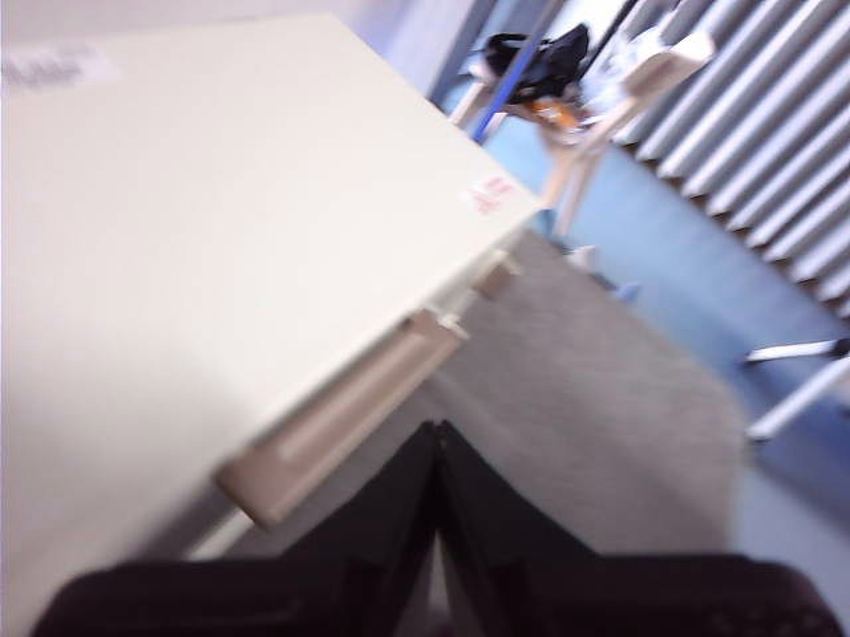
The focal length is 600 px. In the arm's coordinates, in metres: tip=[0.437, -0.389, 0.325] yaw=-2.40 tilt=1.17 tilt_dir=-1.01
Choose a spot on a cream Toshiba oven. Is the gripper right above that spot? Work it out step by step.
Cream Toshiba oven: pixel (253, 228)
Spot straight below the gripper: (313, 622)
Error right in the picture ≈ -0.054 m
Error up in the picture ≈ 0.160 m
Picture right, in the arm's axes = (cos(yaw), sin(yaw)) = (cos(-2.40), sin(-2.40)) = (-0.737, -0.675)
Picture up, in the arm's axes = (-sin(yaw), cos(yaw)) = (0.675, -0.737)
Move = error right × picture right + error up × picture up = -0.054 × (-0.737, -0.675) + 0.160 × (0.675, -0.737) = (0.148, -0.081) m
Goal = tip + move = (0.437, -0.389) + (0.148, -0.081) = (0.585, -0.470) m
Length of the move = √(0.148² + (-0.081)²) = 0.169 m
Lined up (within 0.02 m)? 0.169 ≥ 0.02, so no
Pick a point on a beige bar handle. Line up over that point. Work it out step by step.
Beige bar handle: pixel (279, 470)
Spot straight below the gripper: (313, 622)
Error right in the picture ≈ -0.019 m
Error up in the picture ≈ 0.054 m
Picture right, in the arm's axes = (cos(yaw), sin(yaw)) = (cos(-2.40), sin(-2.40)) = (-0.737, -0.675)
Picture up, in the arm's axes = (-sin(yaw), cos(yaw)) = (0.675, -0.737)
Move = error right × picture right + error up × picture up = -0.019 × (-0.737, -0.675) + 0.054 × (0.675, -0.737) = (0.050, -0.027) m
Goal = tip + move = (0.437, -0.389) + (0.050, -0.027) = (0.487, -0.416) m
Length of the move = √(0.050² + (-0.027)²) = 0.057 m
Lined up to begin with (within 0.02 m)? 0.057 ≥ 0.02, so no
